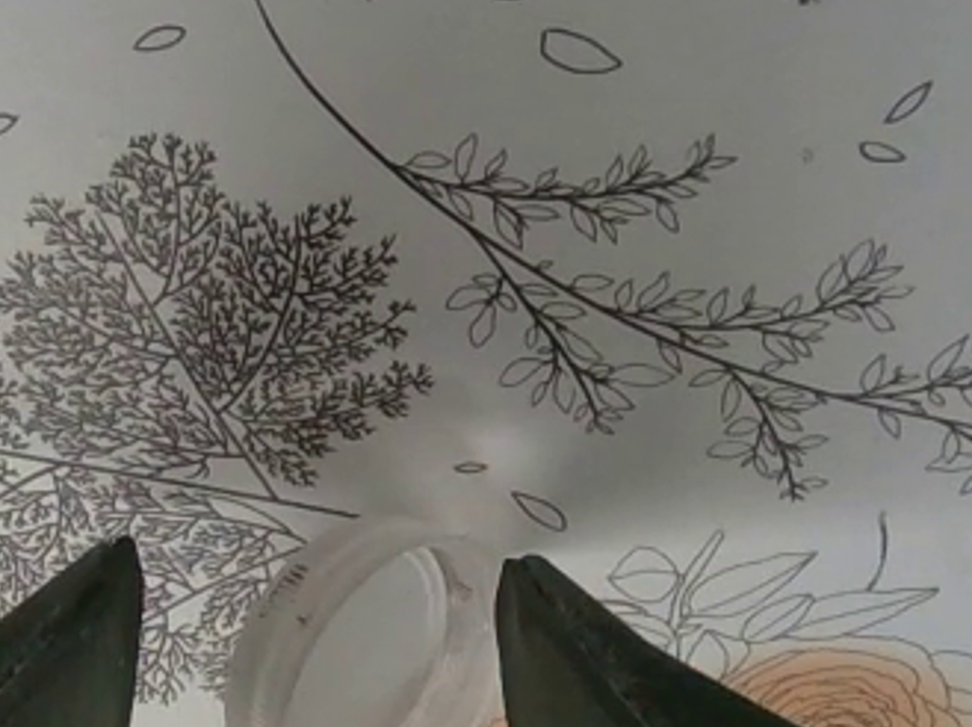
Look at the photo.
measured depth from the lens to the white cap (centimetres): 16.1
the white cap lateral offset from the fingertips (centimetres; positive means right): 0.6
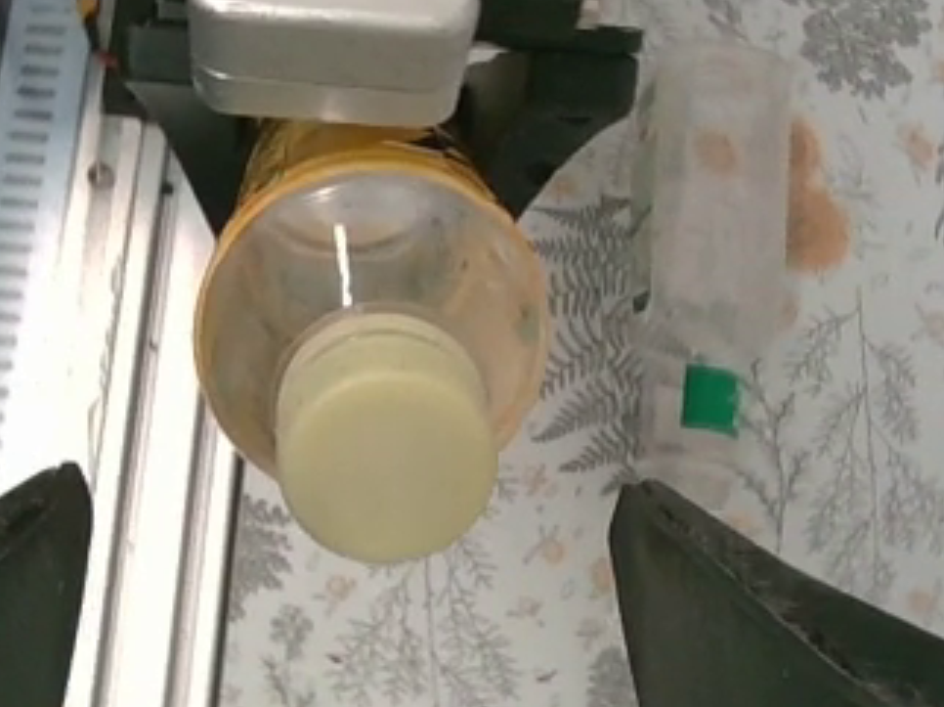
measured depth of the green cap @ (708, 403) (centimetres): 47.7
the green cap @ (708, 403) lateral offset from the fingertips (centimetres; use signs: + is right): 14.3
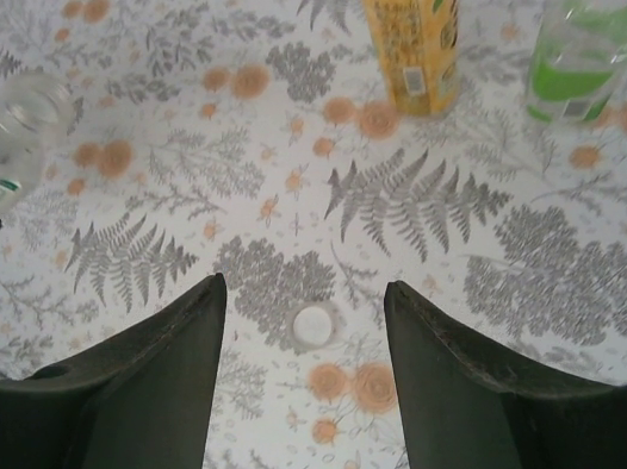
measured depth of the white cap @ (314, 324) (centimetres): 40.4
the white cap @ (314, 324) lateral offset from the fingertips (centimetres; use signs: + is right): 0.5
